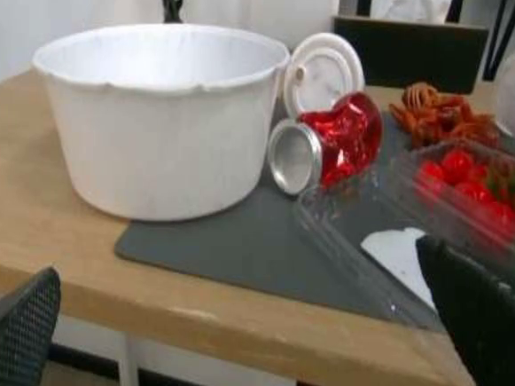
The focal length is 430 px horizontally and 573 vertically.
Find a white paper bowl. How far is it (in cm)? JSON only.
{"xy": [164, 118], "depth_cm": 30.6}
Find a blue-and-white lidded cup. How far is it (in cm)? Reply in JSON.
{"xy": [323, 74], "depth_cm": 47.6}
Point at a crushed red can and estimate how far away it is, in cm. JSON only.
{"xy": [329, 145], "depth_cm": 38.7}
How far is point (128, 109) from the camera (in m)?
0.31
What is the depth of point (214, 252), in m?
0.33
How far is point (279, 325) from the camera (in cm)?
26.9
